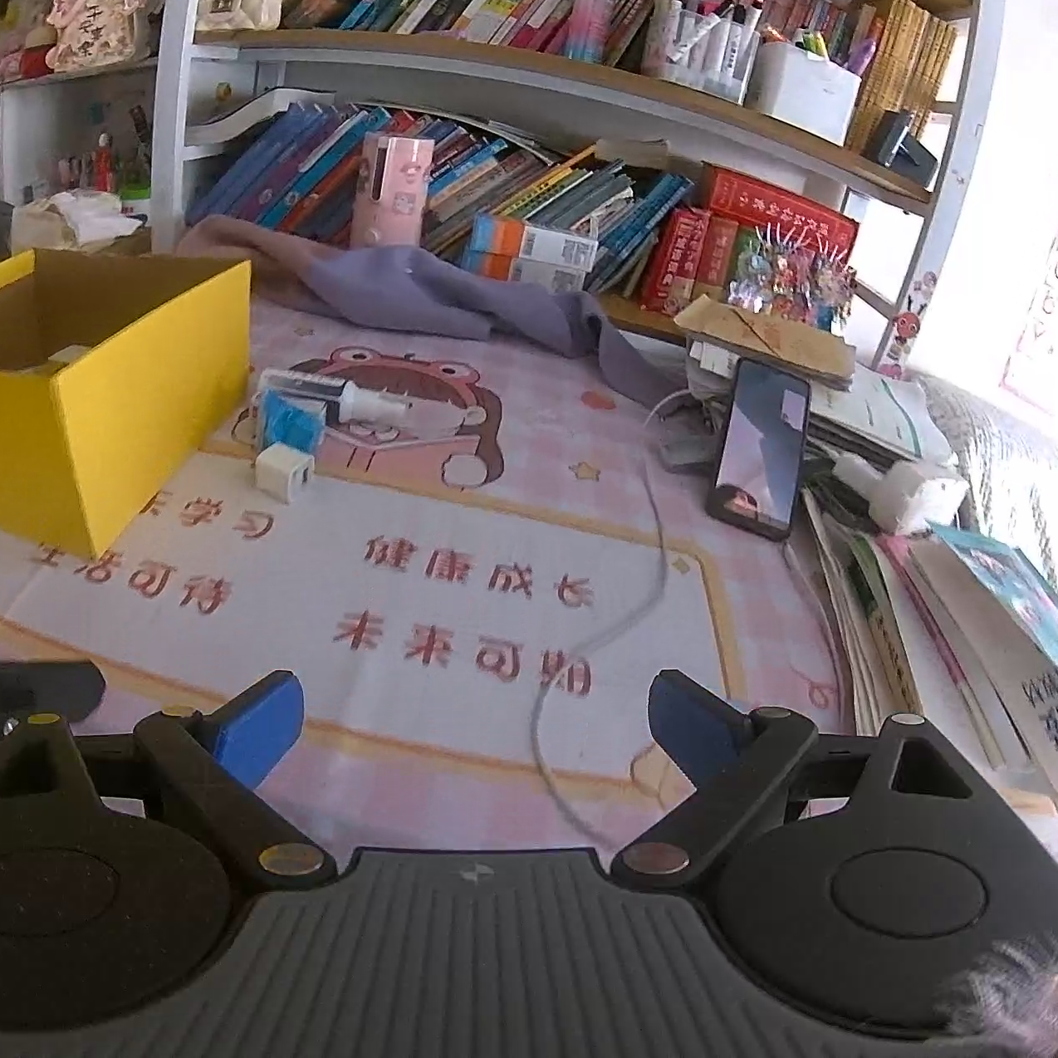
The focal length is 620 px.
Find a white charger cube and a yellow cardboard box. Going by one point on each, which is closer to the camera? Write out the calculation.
White charger cube: at (286, 473), depth ≈ 36.4 cm
Yellow cardboard box: at (154, 394), depth ≈ 32.8 cm
Depths: 32.8 < 36.4
Closer to the camera: yellow cardboard box
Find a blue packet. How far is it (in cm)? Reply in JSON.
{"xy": [292, 423], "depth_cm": 39.5}
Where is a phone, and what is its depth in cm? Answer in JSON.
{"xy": [758, 452], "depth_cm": 45.9}
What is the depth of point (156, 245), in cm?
67.2
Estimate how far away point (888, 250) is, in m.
0.70
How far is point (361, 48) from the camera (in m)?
0.55
